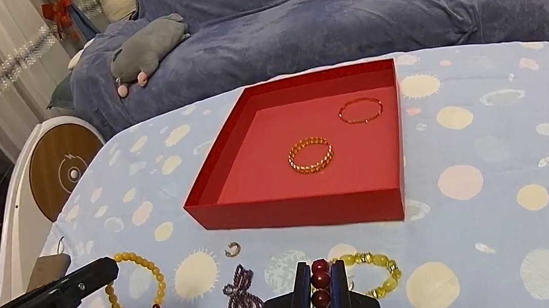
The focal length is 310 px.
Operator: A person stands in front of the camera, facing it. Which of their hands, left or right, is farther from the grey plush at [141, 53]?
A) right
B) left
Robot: B
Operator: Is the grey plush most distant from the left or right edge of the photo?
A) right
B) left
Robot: A
